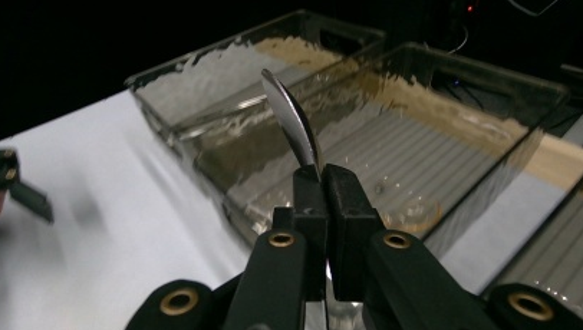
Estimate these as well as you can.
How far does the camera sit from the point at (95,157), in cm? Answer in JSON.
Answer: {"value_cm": 38}
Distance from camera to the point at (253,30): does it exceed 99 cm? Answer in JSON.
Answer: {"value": false}
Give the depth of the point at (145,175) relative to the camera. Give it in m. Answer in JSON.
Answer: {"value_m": 0.34}
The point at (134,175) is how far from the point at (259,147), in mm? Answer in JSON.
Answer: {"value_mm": 141}
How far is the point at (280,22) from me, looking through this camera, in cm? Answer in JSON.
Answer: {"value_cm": 43}
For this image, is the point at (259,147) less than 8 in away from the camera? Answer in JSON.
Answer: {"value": false}
